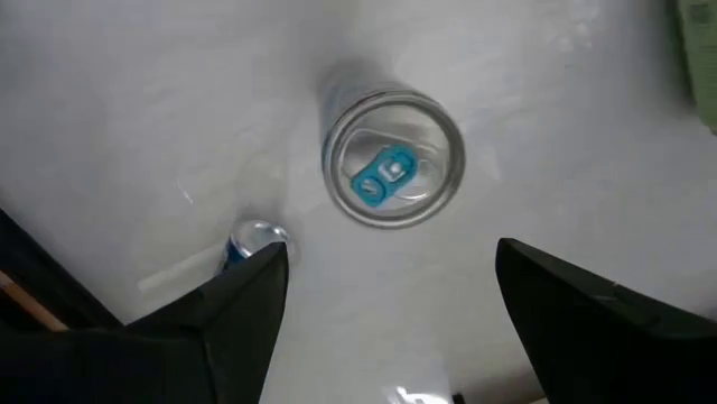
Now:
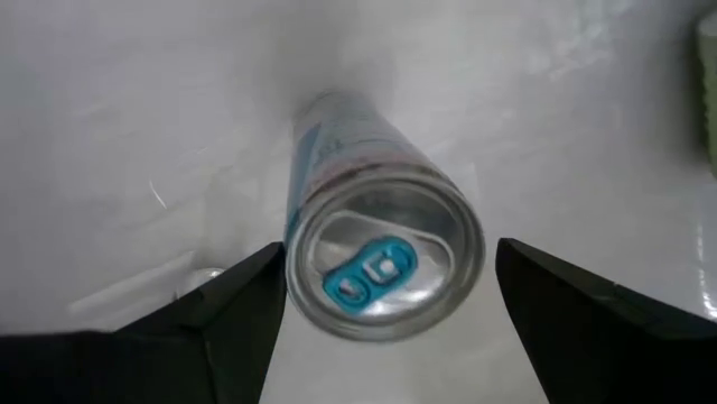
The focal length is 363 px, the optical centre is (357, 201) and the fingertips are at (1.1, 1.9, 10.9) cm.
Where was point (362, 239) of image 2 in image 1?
[376, 148]
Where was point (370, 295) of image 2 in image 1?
[385, 192]
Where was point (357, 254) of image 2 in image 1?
[374, 160]
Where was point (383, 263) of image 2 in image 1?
[393, 165]
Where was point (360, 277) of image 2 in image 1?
[377, 177]
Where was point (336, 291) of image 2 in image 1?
[361, 189]
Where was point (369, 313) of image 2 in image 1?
[385, 207]
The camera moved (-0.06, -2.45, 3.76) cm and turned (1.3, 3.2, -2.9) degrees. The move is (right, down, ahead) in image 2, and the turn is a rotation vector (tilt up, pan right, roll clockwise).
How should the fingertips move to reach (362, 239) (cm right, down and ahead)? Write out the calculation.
Same point in image 1: (376, 148)
Lens distortion: small
Without the rotation = (376, 148) rotated by (-1.3, -3.2, 2.9) degrees = (358, 157)
Shift in y = 157 − 239 = -82 px
Pixels from centre = 157 − 201 = -44 px
Depth = (focal length × move down − pixels from centre × move ahead) / shift = (363 × (-2.45) − (-44) × 3.76) / (-82) = (-889.35 − (-165.44)) / (-82) = -723.91 / (-82) = 8.8 cm
Right of the camera = (x − centre x) × depth / focal length = (362 − 357) × 8.8 / 363 = 0.1 cm
Down from the camera = (y − centre y) × depth / focal length = (239 − 201) × 8.8 / 363 = 0.9 cm
From the fingertips = (right, down, depth) − fingertips = (0.1, 0.9, 8.8) − (1.1, 1.9, 10.9) = (-1.0, -1.0, -2.1) cm
Between the fingers? maybe
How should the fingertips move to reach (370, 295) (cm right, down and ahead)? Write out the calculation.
Same point in image 1: (385, 192)
Lens distortion: small
Without the rotation = (385, 192) rotated by (-1.3, -3.2, 2.9) degrees = (365, 201)
Shift in y = 201 − 295 = -94 px
Pixels from centre = 201 − 201 = 0 px
Depth = (focal length × move down − pixels from centre × move ahead) / shift = (363 × (-2.45) − 0 × 3.76) / (-94) = (-889.35 − 0) / (-94) = -889.35 / (-94) = 9.5 cm
Right of the camera = (x − centre x) × depth / focal length = (370 − 357) × 9.5 / 363 = 0.3 cm
Down from the camera = (y − centre y) × depth / focal length = (295 − 201) × 9.5 / 363 = 2.5 cm
From the fingertips = (right, down, depth) − fingertips = (0.3, 2.5, 9.5) − (1.1, 1.9, 10.9) = (-0.8, 0.6, -1.4) cm
Between the fingers? yes
